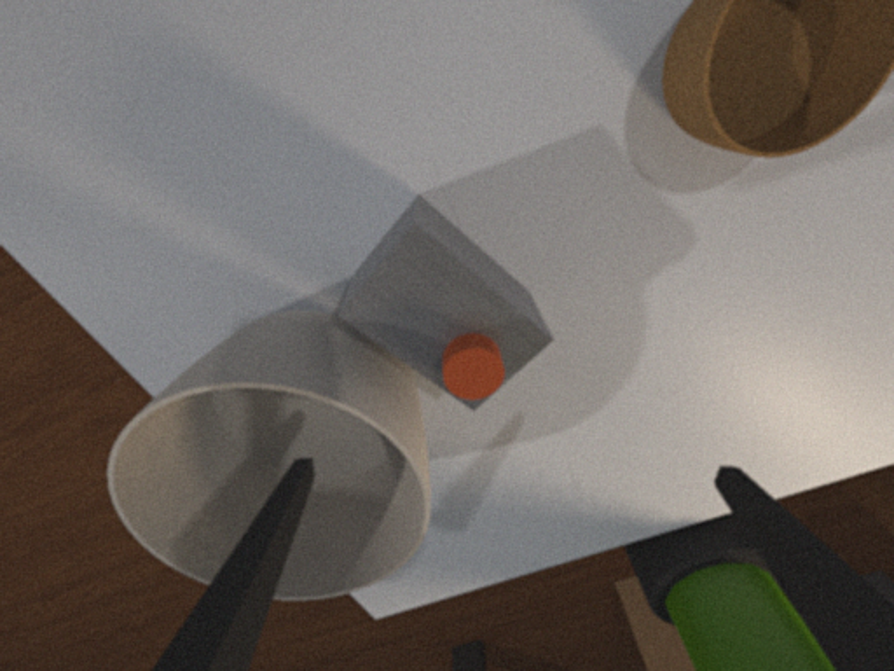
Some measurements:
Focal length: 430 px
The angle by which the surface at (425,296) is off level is 0°.
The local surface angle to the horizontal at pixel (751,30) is 0°.
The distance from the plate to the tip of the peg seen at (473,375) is 0.011 metres.
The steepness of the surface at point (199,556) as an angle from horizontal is 88°.
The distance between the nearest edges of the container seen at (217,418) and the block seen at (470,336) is 0.014 metres.
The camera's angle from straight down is 29°.
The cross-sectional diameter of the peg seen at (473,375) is 0.022 metres.
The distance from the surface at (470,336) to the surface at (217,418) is 0.154 metres.
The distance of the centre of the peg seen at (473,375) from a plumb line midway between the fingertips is 0.007 metres.
